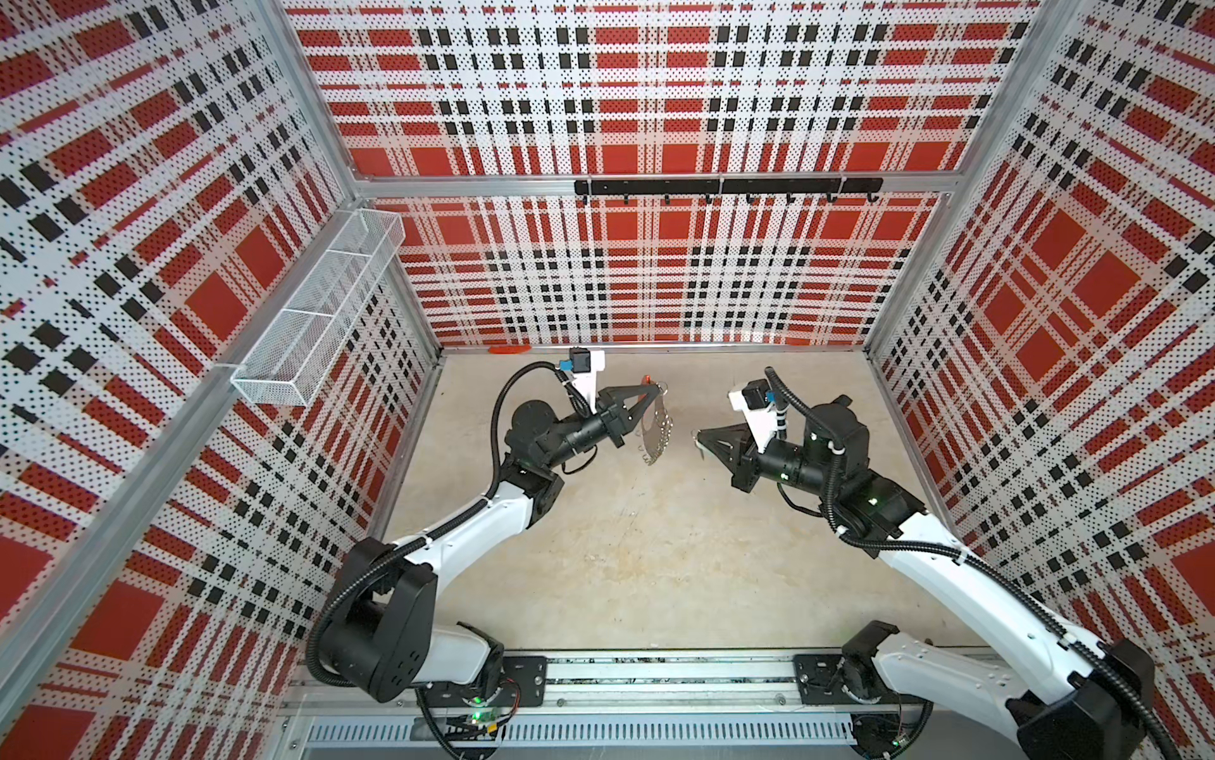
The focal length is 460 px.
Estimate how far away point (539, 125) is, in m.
0.85
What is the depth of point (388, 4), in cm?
72.2
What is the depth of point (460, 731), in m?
0.73
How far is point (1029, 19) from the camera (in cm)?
74.0
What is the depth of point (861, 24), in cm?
74.0
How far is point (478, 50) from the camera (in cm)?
76.6
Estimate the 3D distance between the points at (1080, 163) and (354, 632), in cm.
112.1
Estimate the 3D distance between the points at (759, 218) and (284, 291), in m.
0.90
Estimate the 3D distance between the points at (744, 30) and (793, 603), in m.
0.97
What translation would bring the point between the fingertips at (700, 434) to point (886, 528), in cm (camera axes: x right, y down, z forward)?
17.6, 8.5, -19.4
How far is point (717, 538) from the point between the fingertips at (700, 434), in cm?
30.9
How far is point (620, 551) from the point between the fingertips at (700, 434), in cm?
33.2
